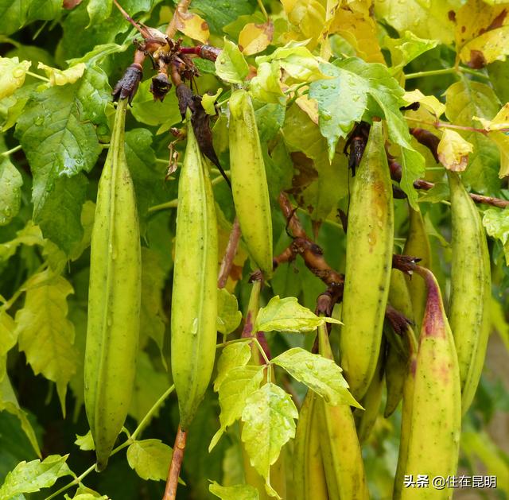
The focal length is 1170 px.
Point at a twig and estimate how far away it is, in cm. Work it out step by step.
Position in the image: (229, 254)
Opposite edges: (220, 288), (238, 219)
Apparent span = sqrt((238 - 220)^2 + (288 - 219)^2) = 71 px
Real span ≈ 2.7 cm
Distance from the camera = focal length * real span / apparent span = 1170 * 2.7 / 71 = 44.5 cm
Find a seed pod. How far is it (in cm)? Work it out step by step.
Position in the image: (113, 300)
Opposite edges: (100, 468), (122, 99)
Apparent span = sqrt((122 - 100)^2 + (468 - 99)^2) = 370 px
Real span ≈ 12.4 cm
Distance from the camera = focal length * real span / apparent span = 1170 * 12.4 / 370 = 39.2 cm
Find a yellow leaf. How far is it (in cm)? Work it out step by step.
Position in the image: (63, 74)
Opposite edges: (38, 68), (83, 73)
Apparent span = sqrt((83 - 38)^2 + (73 - 68)^2) = 45 px
Real span ≈ 1.7 cm
Distance from the camera = focal length * real span / apparent span = 1170 * 1.7 / 45 = 44.2 cm
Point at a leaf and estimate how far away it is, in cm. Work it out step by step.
Position in the image: (48, 331)
Opposite edges: (40, 273), (64, 413)
Apparent span = sqrt((64 - 40)^2 + (413 - 273)^2) = 142 px
Real span ≈ 6.5 cm
Distance from the camera = focal length * real span / apparent span = 1170 * 6.5 / 142 = 53.6 cm
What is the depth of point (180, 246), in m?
0.39
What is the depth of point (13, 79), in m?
0.44
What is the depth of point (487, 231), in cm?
43.8
